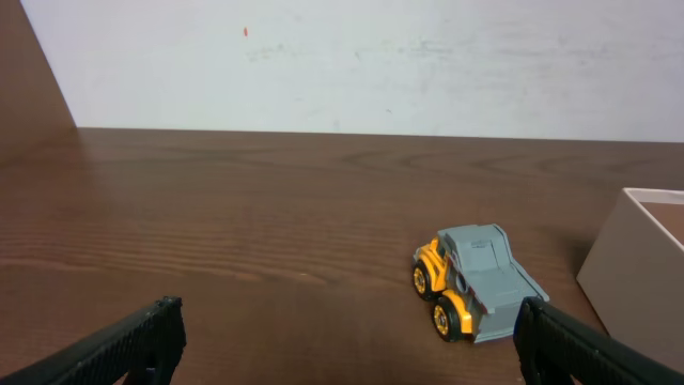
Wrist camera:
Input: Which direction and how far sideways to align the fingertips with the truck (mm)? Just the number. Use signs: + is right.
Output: 93
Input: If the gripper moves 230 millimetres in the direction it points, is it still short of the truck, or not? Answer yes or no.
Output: No
